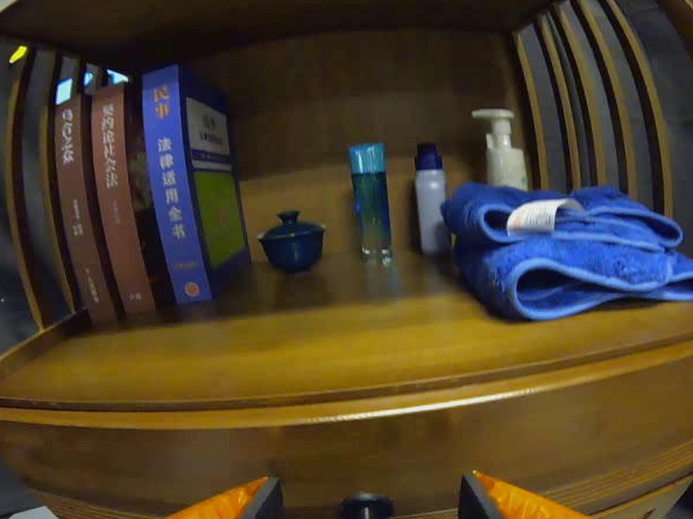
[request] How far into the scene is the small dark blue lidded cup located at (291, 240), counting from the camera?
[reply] about 42.2cm
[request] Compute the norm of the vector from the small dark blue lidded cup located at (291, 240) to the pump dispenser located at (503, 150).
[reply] about 26.6cm
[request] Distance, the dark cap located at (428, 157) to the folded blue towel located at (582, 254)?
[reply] about 26.7cm
